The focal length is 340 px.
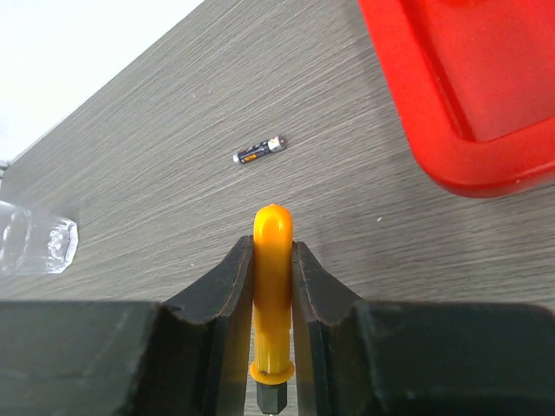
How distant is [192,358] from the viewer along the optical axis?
5.1 centimetres

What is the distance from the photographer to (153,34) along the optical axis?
388mm

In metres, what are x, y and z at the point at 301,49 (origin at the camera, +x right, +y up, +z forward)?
(0.016, 0.115, 0.247)

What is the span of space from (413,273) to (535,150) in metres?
0.098

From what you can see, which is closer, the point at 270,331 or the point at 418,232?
the point at 270,331

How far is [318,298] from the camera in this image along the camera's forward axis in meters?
0.082

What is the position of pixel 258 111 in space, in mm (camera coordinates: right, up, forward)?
(-15, 74, 260)

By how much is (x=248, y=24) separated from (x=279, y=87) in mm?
81

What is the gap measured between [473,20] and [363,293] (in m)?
0.156

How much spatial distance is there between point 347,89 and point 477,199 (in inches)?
4.11

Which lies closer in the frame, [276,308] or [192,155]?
[276,308]

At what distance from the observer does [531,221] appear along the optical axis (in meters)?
0.148

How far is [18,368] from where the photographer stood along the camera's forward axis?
3.0cm

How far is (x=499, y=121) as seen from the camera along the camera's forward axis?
16.0cm

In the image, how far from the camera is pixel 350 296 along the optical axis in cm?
8.5

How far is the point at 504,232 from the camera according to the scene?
153 mm

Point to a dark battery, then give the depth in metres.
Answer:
(261, 150), 0.240 metres

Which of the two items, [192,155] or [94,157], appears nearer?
[192,155]
